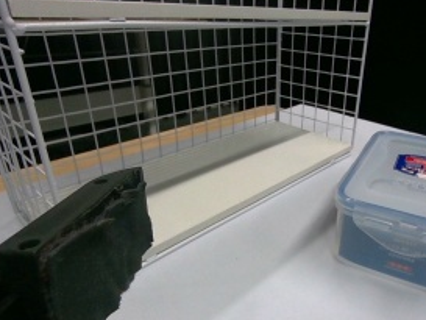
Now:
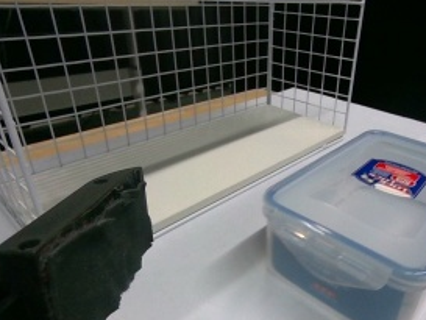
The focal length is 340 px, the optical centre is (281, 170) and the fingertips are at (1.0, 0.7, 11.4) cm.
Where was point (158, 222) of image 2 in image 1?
[175, 236]
